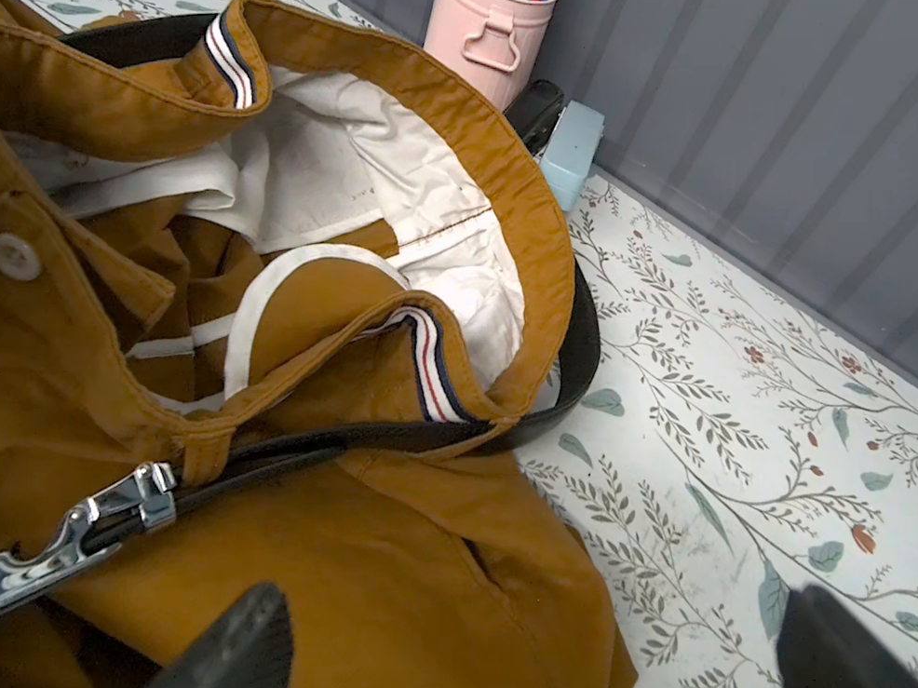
Compute the lateral displacement of the pale round button at (x=14, y=258) from the center of the fingertips. Measure in mm. Roughly is fine. Leave out the unit. Count left as positive. Answer: 155
So how far away from us is the pale round button at (x=14, y=258) in this picture, in mm? Roughly is fine. Leave out the unit. Answer: 182
